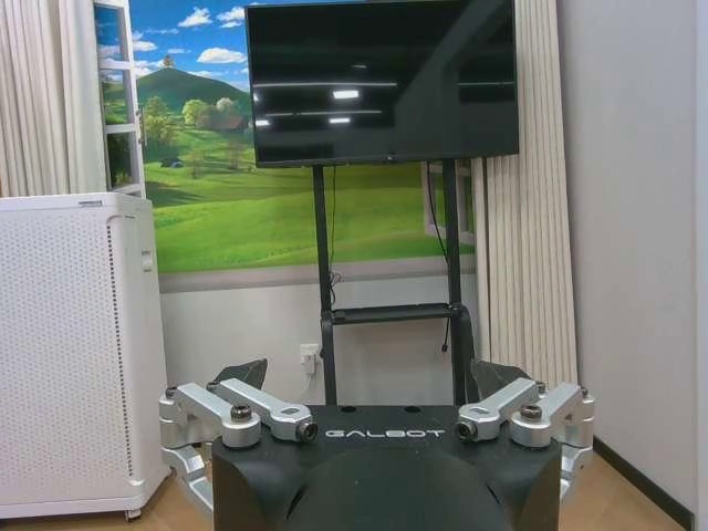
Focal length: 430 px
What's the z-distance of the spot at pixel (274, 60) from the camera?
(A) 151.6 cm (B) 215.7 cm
(A) 151.6 cm
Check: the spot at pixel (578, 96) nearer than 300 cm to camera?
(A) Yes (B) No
(A) Yes
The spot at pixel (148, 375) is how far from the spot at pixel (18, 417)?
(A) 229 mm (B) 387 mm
(B) 387 mm
